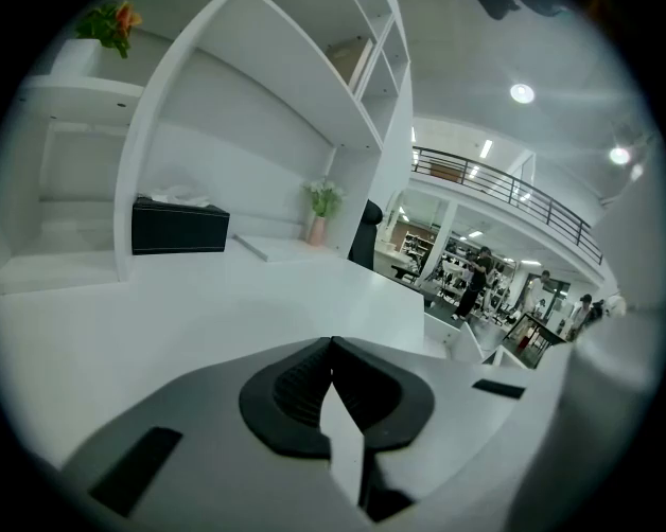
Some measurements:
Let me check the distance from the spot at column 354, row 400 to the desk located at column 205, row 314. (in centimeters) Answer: 19.3 cm
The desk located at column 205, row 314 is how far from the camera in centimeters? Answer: 16.4 cm
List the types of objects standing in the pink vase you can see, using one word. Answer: Flowers
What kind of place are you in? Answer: A large indoor workspace
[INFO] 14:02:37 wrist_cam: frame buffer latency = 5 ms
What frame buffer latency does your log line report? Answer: The log reports a frame buffer latency of 5 ms.
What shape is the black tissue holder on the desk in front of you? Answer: It is a rectangular box.
